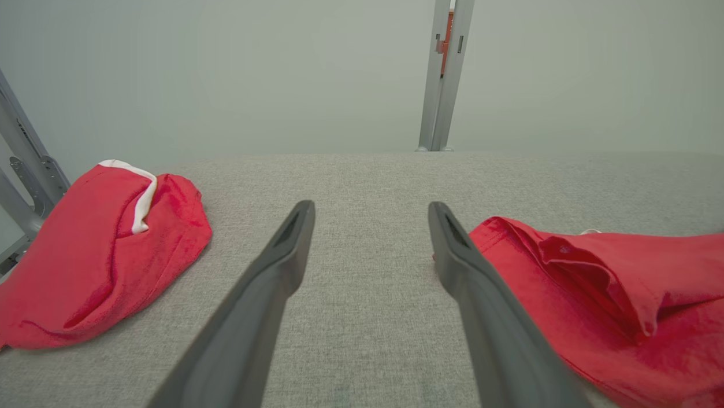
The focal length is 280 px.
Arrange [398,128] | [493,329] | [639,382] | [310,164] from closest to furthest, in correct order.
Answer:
[493,329]
[639,382]
[310,164]
[398,128]

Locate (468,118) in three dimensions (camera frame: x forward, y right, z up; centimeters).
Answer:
(70.3, 27.0, 21.5)

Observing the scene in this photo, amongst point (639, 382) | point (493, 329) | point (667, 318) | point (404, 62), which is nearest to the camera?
point (493, 329)

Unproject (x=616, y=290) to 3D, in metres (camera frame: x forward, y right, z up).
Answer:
(0.162, 0.150, -0.051)

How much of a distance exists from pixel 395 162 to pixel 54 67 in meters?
0.796

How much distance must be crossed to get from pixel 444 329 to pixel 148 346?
19.6 centimetres

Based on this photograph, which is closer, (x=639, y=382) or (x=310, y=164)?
(x=639, y=382)

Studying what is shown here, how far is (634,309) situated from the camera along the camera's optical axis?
0.152 m

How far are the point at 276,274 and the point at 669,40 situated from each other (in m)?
0.994

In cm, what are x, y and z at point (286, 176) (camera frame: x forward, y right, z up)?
(35.3, -9.4, 3.4)

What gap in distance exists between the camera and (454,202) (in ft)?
0.992

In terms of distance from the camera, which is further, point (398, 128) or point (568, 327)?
point (398, 128)

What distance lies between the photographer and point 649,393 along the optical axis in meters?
0.141

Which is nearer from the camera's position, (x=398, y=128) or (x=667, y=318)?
(x=667, y=318)

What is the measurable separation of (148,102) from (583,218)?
2.782ft

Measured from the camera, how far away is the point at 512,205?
0.298m

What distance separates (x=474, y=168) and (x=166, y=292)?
35.9cm

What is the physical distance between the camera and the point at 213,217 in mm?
286

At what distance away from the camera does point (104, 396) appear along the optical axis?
0.160 m

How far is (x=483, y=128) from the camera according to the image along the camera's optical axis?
28.30 inches

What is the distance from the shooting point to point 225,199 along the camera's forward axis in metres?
0.312

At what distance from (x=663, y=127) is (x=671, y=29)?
0.264 metres

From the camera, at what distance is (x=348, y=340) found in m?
0.185
